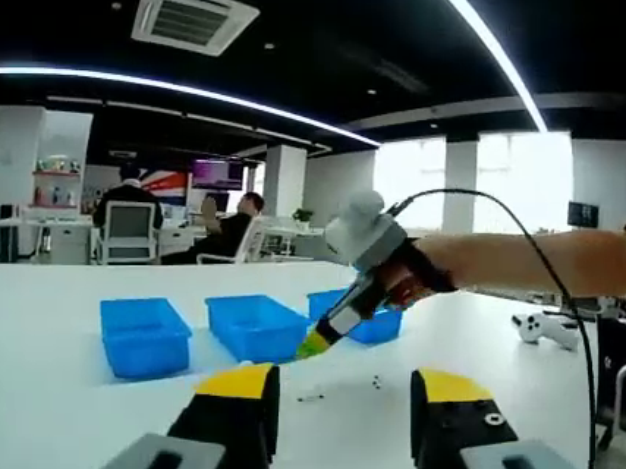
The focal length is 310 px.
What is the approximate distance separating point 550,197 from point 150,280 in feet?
14.05

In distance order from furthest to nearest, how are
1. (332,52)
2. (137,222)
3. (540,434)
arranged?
(332,52), (137,222), (540,434)

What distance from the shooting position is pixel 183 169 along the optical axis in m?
5.29

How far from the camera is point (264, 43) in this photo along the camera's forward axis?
2589mm

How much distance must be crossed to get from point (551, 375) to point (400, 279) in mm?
317

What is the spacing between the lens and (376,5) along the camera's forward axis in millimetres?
1971

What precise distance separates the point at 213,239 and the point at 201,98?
9.045 ft

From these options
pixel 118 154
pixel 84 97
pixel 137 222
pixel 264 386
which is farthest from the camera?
pixel 118 154

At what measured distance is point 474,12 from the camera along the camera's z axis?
5.041ft

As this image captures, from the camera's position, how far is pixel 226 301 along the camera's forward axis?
536 mm

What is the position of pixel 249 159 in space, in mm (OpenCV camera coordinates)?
(-1171, -1378, 5548)

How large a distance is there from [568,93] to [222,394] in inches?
167.83

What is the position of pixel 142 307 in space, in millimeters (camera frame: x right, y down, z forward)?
(-289, 122, 461)

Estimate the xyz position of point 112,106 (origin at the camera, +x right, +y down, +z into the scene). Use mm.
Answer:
(-3218, -1984, 3871)

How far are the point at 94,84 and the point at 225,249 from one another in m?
3.34

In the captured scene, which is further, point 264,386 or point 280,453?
point 280,453

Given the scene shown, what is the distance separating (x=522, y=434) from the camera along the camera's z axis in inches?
8.81

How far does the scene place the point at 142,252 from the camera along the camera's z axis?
2.36 meters

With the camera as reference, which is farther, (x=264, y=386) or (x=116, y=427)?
(x=116, y=427)

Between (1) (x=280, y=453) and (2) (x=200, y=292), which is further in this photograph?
(2) (x=200, y=292)

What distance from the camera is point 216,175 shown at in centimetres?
323.5

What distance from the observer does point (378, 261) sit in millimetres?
318

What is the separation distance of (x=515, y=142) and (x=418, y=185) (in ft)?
5.40
